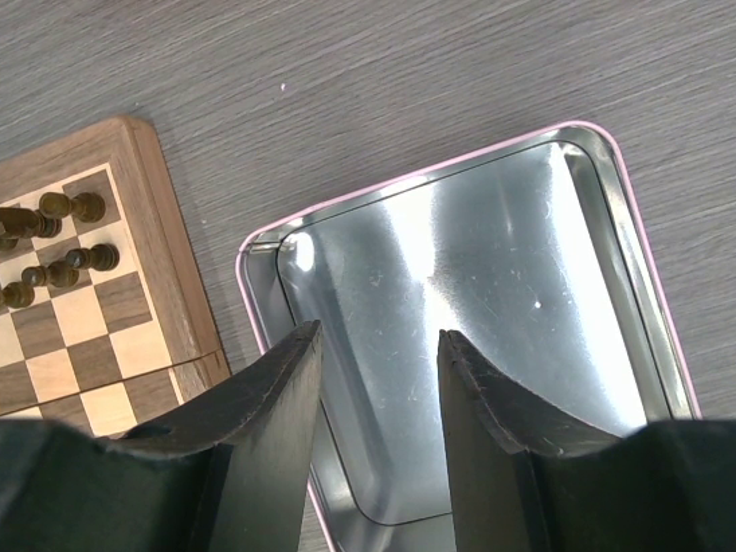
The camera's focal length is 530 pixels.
1. Depth estimate for the spot at column 224, row 525, please. Use millimeters. Digits only.
62
2. For the log: distance between the spot at column 187, row 114 and the spot at column 192, row 212, in millimeters? Digits only.
58
3. How far does the spot at column 187, row 114 lie from the point of view of this shot, in millimeters? Digits only.
313
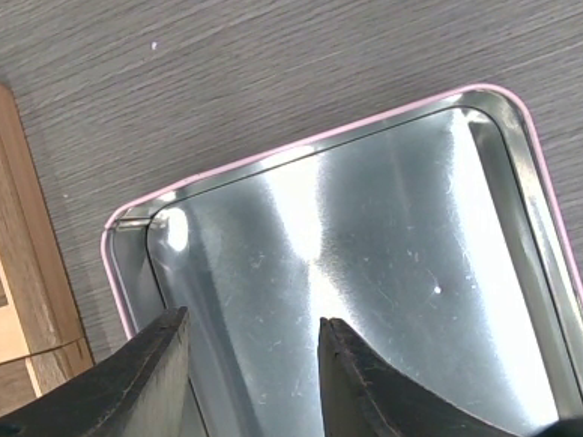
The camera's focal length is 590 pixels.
4. Depth estimate for the spot at column 478, row 326, please. Use millimeters. Digits only.
281
5. For the log: distance between the spot at column 209, row 186 and the spot at column 478, row 326, in millimeters? Digits only.
146
6. How far does the spot at column 36, row 277 lie from the point of view of this shot, in millimeters? Digits only.
287
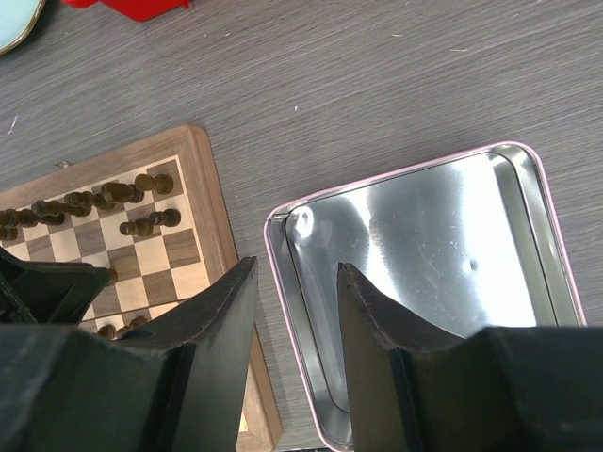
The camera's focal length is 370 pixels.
7. Depth estimate for the spot at column 127, row 316, please. Use millimeters. Digits only.
331
8. For the log: distance between the spot at column 231, row 363 and the spot at column 127, row 316, in millimeters? Digits only.
276
9. How far does the spot at column 36, row 141 lie from the point of view of this shot, in millimeters? Digits only.
378
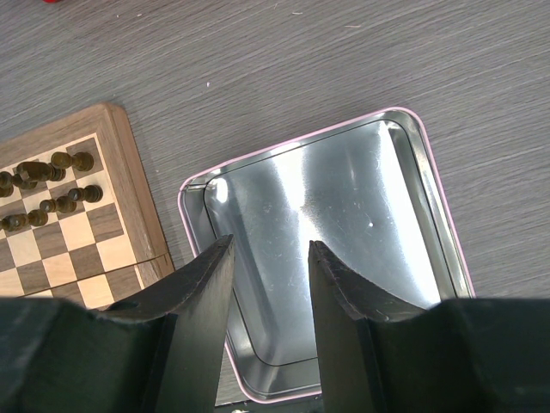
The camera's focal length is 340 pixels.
10. Depth estimate for the spot at column 265, row 106, please. Use millimeters. Digits only.
290
11. For the log: distance between the spot at column 90, row 348 and the spot at column 85, row 54, in millimeters? Digits only.
354
12. How far does the spot at column 290, row 157 lie from the point of view of this shot, in millimeters? Digits only.
287
